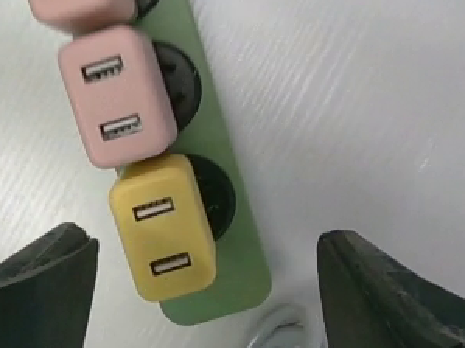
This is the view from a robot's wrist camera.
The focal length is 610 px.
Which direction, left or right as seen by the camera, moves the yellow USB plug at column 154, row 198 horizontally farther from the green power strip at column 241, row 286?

left

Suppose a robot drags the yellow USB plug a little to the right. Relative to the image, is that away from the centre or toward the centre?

toward the centre

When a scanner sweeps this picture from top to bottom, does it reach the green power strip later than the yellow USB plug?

yes

